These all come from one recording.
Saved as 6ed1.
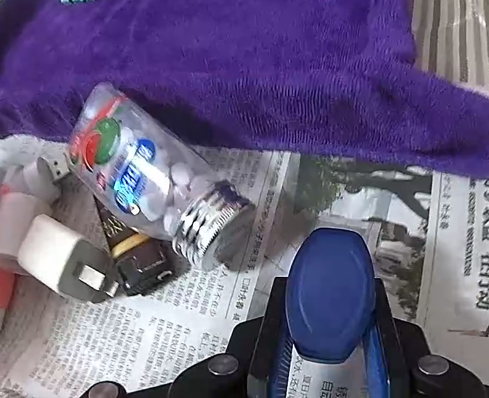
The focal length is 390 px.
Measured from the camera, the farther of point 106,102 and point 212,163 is point 212,163.
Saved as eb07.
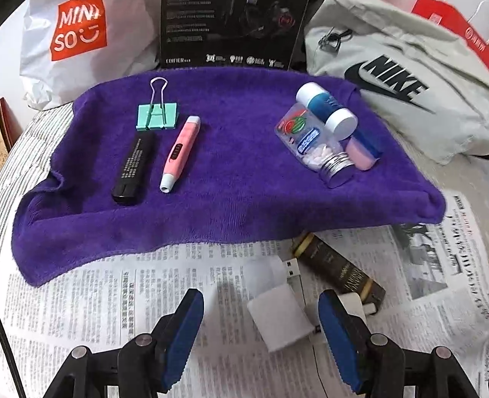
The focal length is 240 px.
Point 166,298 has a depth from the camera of 132mm.
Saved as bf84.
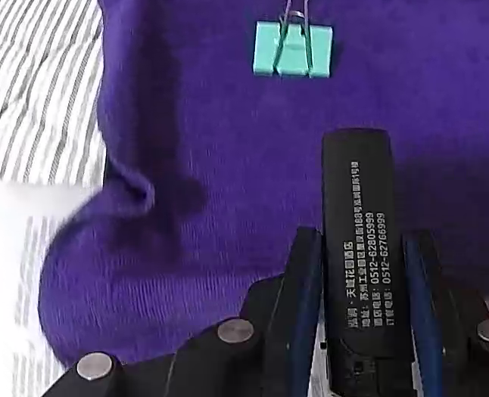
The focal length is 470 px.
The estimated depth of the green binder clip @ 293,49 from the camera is 236mm.
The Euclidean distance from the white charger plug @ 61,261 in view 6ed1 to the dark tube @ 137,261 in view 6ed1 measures 31mm.
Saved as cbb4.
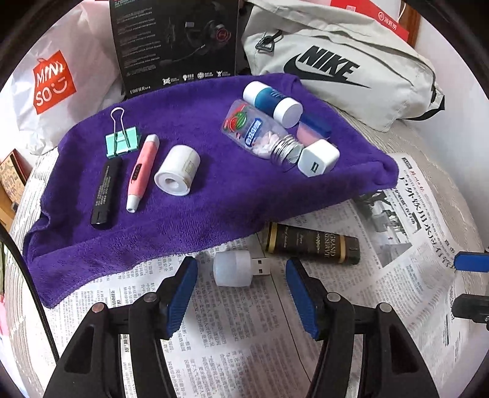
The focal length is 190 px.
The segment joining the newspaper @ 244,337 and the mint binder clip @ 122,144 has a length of 216mm.
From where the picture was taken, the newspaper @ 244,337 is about 101mm away.
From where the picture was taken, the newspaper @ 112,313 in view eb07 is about 120mm away.
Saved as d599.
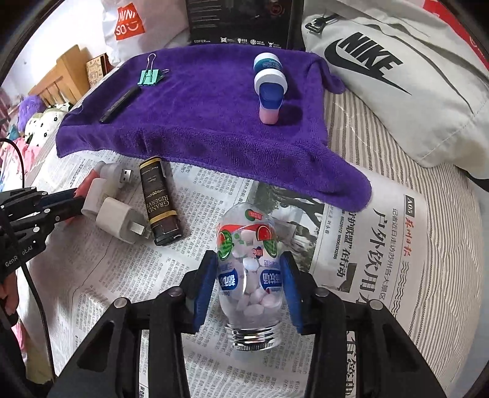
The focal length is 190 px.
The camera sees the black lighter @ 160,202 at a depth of 131mm.
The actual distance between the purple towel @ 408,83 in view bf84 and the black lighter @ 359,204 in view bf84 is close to 148mm.
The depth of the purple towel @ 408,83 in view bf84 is 239mm.
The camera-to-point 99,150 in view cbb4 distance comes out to 175mm.
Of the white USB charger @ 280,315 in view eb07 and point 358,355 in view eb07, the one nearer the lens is point 358,355 in view eb07.
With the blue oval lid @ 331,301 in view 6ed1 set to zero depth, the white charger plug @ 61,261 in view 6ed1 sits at 50mm.
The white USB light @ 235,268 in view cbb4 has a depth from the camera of 105mm.
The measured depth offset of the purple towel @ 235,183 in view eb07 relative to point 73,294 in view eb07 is 64mm.
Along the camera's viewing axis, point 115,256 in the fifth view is 122mm out.
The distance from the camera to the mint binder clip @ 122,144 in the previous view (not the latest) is 167mm.
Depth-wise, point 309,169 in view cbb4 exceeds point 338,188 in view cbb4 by 25mm.
